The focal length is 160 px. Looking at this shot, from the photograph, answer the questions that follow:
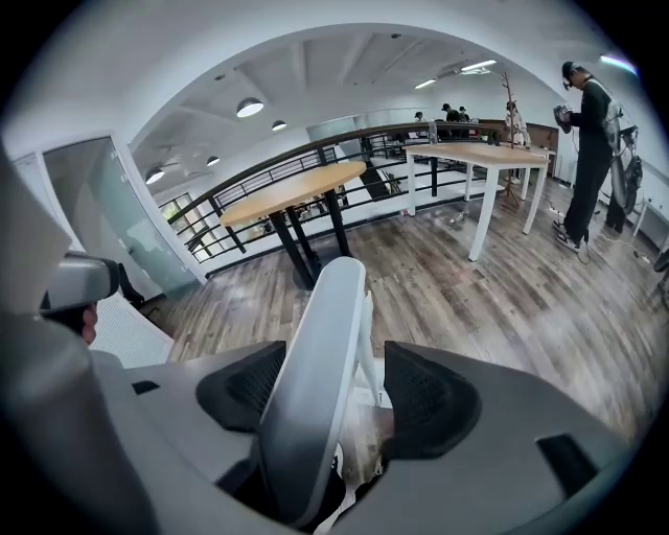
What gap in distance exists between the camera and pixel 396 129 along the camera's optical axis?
125.1 cm

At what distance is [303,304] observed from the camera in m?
1.130

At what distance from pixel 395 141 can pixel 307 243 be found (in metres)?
5.358

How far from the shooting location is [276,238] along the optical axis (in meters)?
1.967

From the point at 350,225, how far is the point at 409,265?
880mm

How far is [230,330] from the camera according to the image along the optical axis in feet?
3.669

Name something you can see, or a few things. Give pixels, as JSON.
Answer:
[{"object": "dark-clothed person", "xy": [590, 135]}]

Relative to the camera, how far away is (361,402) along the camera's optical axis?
0.536 m

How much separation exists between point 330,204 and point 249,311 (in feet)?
3.588

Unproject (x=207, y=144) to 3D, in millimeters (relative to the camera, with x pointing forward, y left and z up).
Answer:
(4191, 4802, 4624)

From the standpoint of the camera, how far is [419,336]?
0.741 metres

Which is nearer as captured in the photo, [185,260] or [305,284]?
[305,284]

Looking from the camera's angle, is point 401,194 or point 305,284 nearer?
point 305,284

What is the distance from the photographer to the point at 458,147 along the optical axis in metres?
0.861

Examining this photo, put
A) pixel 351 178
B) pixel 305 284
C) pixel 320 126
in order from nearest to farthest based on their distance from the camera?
pixel 351 178 → pixel 305 284 → pixel 320 126

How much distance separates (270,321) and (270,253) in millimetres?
1015

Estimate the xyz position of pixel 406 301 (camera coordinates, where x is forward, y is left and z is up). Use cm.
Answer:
(92.8, -46.2, -23.0)

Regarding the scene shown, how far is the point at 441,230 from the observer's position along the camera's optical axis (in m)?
1.346
